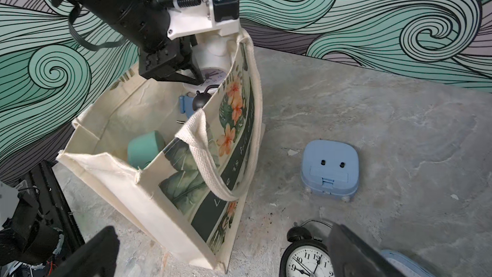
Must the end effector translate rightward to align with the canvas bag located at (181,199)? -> no
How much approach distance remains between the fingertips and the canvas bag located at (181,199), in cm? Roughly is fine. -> 10cm
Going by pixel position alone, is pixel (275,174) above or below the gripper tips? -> above
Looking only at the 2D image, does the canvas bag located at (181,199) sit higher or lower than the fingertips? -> higher
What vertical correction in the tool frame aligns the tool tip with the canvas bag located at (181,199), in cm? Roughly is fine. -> down: 9cm
